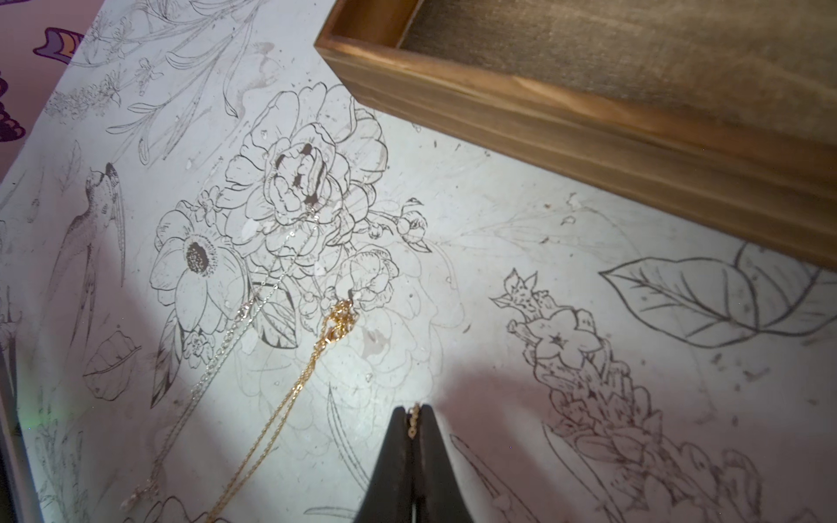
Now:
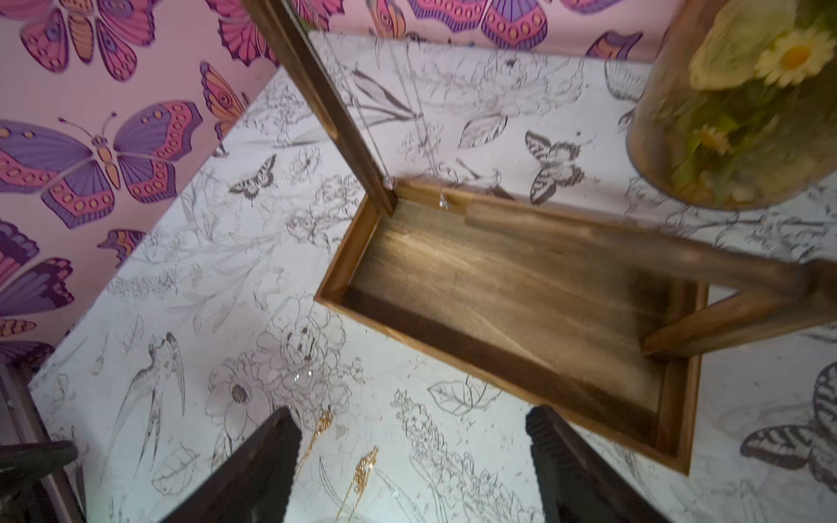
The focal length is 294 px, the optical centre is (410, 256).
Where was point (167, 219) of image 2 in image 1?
[111, 2]
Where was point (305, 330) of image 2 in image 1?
[308, 148]
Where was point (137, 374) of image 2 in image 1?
[73, 222]
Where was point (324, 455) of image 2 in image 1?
[337, 384]
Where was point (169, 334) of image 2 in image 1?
[109, 165]
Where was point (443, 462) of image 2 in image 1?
[649, 459]
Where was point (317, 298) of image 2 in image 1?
[323, 39]
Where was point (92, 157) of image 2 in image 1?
out of view
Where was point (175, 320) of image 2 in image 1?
[117, 144]
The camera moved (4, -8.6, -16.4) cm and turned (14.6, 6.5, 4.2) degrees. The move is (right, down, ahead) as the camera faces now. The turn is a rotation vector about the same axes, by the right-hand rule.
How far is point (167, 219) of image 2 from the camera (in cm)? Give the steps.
In image 1: (111, 2)
Lens distortion: small, but non-square pixels can throw off triangulation
Depth by eye ≈ 47.3 cm
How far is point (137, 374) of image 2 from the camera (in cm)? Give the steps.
In image 1: (73, 222)
Lens distortion: small
With the camera's turn undone = (73, 222) rotated by (-14.6, -6.5, -4.2) degrees = (-21, 329)
Disparity in x = -21 − 137 = -158 px
Pixels from centre = -21 − 410 = -431 px
Depth = (focal length × move right − pixels from centre × move ahead) / disparity = (294 × 4 − (-431) × (-16.4)) / (-158) = (1176 − 7068.4) / (-158) = -5892.4 / (-158) = 37.3 cm
